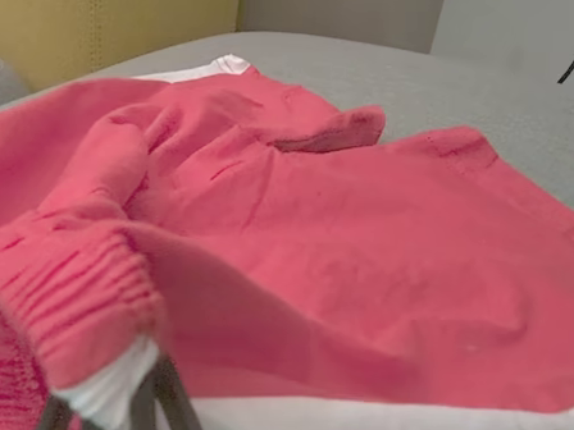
Compute the depth of the surface at [286, 73] in camera coordinates. Measure in centimetres. No need to be exact.
50cm
Compute the depth of the surface at [505, 223] in camera coordinates. Measure in centimetres. No need to be exact.
30cm
Compute the depth of the surface at [74, 127] in camera coordinates. Measure in centimetres. No need to be exact.
30cm
